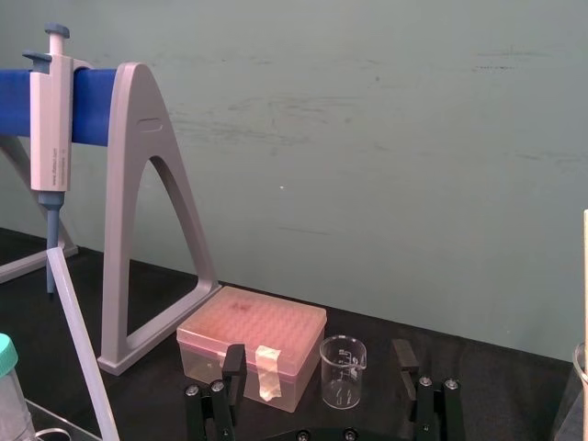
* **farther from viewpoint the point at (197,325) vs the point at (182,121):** The point at (182,121)
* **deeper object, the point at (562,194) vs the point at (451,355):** The point at (562,194)
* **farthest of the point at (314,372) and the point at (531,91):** The point at (531,91)
